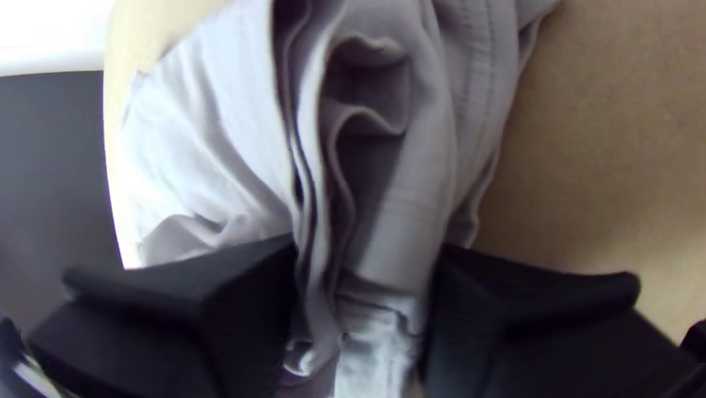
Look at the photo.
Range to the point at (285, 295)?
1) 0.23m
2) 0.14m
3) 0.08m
3
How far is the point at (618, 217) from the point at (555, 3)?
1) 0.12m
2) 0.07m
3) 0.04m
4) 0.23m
2
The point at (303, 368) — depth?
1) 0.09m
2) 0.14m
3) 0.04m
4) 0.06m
1
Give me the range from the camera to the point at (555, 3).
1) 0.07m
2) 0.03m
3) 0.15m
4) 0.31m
1
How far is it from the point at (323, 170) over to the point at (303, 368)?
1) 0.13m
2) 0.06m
2
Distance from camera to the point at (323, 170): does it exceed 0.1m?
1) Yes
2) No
2
